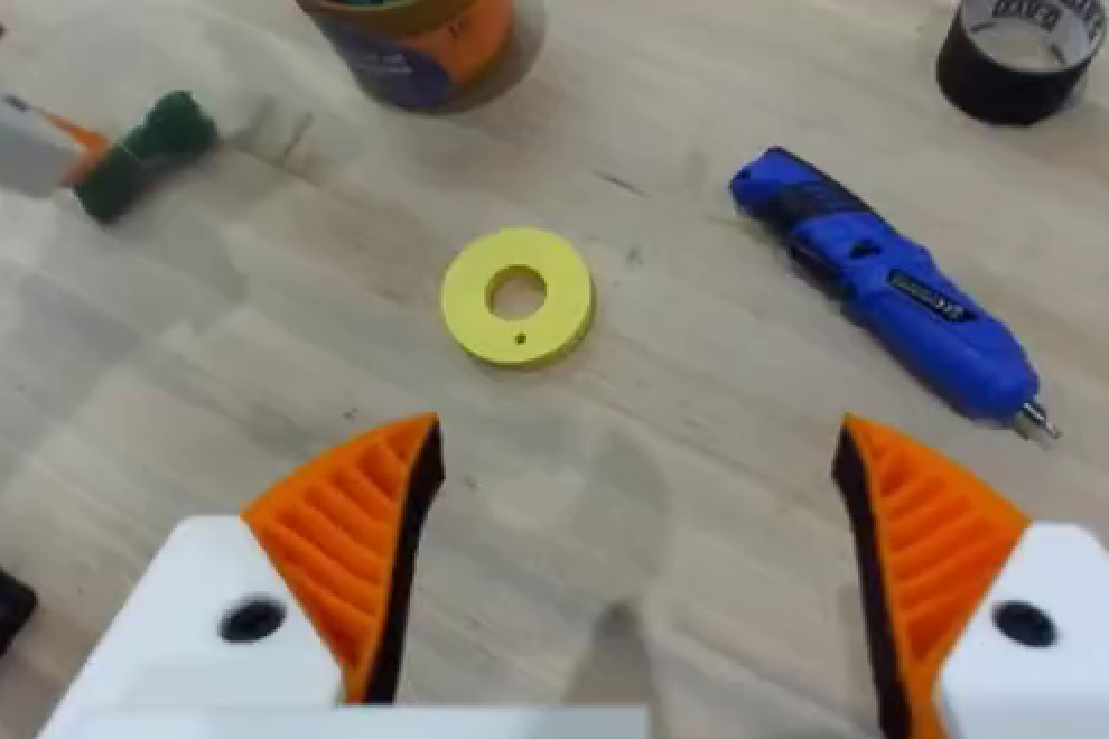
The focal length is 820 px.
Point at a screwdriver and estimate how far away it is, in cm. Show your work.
Position in the image: (863, 260)
Edge pixels: (759, 160), (1044, 432)
Size in pixels = √((1044 - 759)² + (432 - 160)²) = 394 px
Physical size ≈ 22.1 cm
Depth = focal length × physical size / size in pixels = 820 × 22.1 / 394 = 46.0 cm
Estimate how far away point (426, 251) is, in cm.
51.5
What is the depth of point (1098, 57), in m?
0.529
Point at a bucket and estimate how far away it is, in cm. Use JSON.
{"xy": [420, 45], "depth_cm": 48.7}
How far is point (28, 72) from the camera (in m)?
0.588
